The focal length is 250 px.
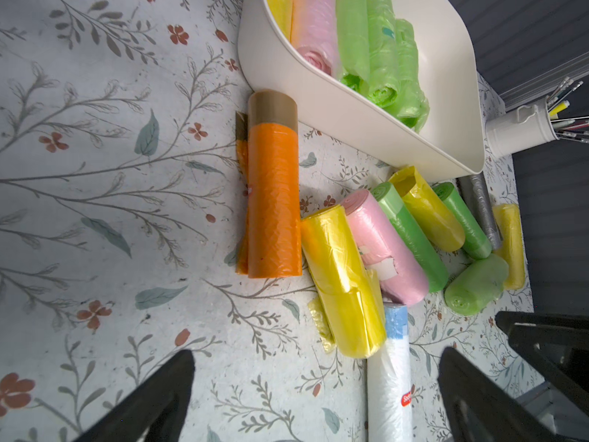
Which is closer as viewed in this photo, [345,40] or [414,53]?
[345,40]

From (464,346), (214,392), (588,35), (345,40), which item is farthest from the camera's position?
(588,35)

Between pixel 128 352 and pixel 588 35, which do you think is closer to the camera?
pixel 128 352

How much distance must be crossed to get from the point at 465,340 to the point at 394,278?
0.244 m

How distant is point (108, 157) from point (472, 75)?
0.494m

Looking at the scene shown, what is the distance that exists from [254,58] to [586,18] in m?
0.790

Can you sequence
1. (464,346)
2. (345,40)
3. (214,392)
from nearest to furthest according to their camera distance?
1. (214,392)
2. (345,40)
3. (464,346)

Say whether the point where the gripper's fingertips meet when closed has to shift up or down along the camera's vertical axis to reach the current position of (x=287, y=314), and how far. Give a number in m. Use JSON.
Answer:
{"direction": "down", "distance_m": 0.030}

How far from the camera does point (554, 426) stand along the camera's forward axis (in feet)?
1.724

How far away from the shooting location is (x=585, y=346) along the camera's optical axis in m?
0.129

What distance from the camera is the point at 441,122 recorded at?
0.405 meters

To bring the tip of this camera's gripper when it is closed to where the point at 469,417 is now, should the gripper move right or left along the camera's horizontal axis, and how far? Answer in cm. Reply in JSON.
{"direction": "right", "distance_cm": 4.9}

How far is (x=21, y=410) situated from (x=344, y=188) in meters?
0.284

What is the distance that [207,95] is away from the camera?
8.72 inches

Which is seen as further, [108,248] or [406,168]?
[406,168]

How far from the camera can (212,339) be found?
0.639 feet

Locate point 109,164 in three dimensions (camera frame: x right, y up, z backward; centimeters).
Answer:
(-12.4, 3.6, -17.9)

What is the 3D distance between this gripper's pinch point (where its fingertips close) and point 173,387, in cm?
4.9

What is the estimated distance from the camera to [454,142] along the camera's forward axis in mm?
382

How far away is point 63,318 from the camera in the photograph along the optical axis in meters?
0.156

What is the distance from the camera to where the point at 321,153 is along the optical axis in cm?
28.1

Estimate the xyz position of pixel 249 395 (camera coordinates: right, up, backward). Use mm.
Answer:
(-35, -130, -202)

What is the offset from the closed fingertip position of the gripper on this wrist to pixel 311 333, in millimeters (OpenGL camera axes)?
(10, -51, -143)

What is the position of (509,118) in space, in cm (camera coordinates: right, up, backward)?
(49.2, 22.0, -52.5)

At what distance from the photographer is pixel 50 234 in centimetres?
15.9

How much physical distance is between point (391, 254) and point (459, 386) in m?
0.178

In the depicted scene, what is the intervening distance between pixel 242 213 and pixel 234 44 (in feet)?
0.508
